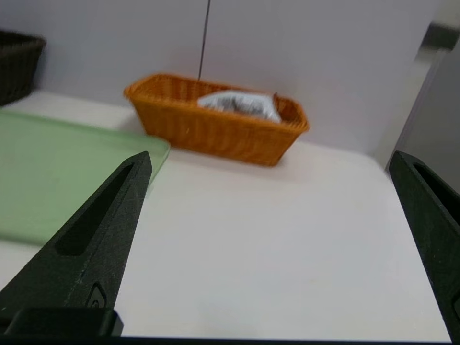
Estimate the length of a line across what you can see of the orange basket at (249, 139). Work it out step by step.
True size ≈ 25.3 cm
Opposite edges: (131, 102), (298, 136)
Size in the image = √((298 − 131)² + (136 − 102)²) = 170 px
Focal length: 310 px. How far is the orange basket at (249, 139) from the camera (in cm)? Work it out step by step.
Depth = focal length × true size / size in the image = 310 × 25.3 / 170 = 46.1 cm
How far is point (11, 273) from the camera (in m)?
0.251
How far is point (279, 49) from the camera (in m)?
0.593
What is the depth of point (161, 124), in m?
0.486
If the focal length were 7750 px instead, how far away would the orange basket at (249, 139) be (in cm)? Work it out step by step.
Depth = focal length × true size / size in the image = 7750 × 25.3 / 170 = 1153.4 cm
